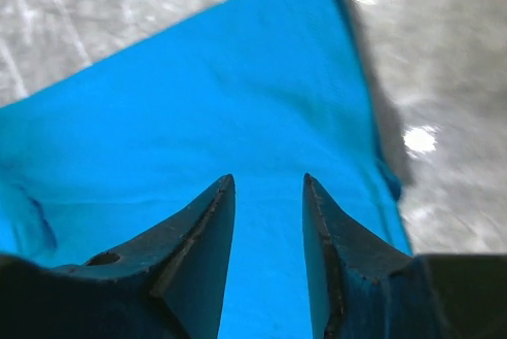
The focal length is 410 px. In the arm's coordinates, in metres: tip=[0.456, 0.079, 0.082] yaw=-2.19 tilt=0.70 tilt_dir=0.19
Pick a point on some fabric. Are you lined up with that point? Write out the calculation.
Fabric: pixel (249, 91)
Going straight down, the gripper lands at: (339, 128)
Offset right in the image ≈ -0.054 m
Offset up in the image ≈ 0.011 m
Image right, in the arm's axes = (cos(yaw), sin(yaw)) = (cos(-2.19), sin(-2.19)) = (-0.580, -0.814)
Image up, in the arm's axes = (-sin(yaw), cos(yaw)) = (0.814, -0.580)
Move = offset right × image right + offset up × image up = -0.054 × (-0.580, -0.814) + 0.011 × (0.814, -0.580) = (0.040, 0.038) m
Target = tip + move = (0.456, 0.079) + (0.040, 0.038) = (0.496, 0.117) m
Distance to move = √(0.040² + 0.038²) = 0.055 m
Lined up (within 0.02 m)? 0.055 ≥ 0.02, so no
